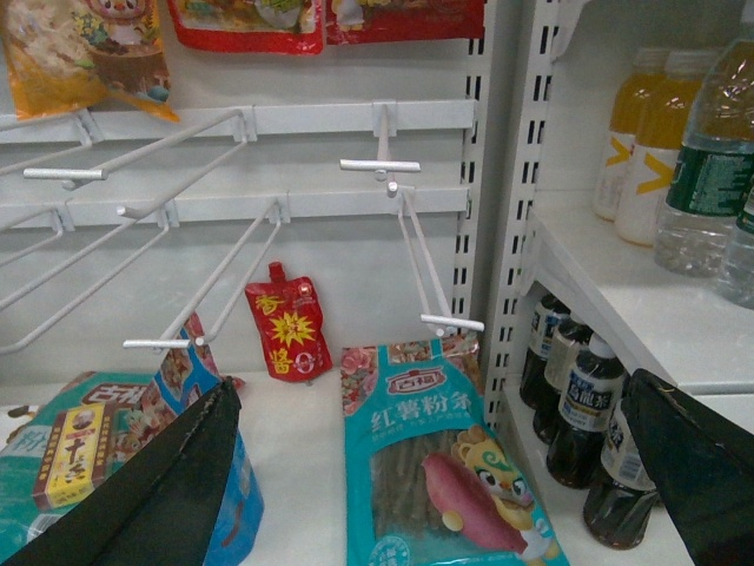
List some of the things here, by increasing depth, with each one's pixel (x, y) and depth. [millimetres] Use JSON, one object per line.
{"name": "clear plastic water bottle", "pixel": [714, 169], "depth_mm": 385}
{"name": "orange snack bag", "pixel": [61, 56], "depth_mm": 438}
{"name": "red spouted pouch", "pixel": [269, 26], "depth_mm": 448}
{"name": "orange juice bottle", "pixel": [649, 176], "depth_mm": 457}
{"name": "yellow small box", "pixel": [75, 460], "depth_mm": 462}
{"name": "teal noodle bag", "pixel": [429, 482], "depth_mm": 470}
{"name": "orange juice bottle", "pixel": [647, 72], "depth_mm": 473}
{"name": "dark glass bottle", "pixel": [616, 509], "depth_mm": 486}
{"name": "white metal display hook", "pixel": [88, 133], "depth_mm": 497}
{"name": "dark glass bottle", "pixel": [593, 388], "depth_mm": 503}
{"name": "dark glass bottle", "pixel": [571, 336], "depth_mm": 562}
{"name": "dark glass bottle", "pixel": [549, 313], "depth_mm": 622}
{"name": "red spouted pouch", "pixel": [288, 315], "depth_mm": 645}

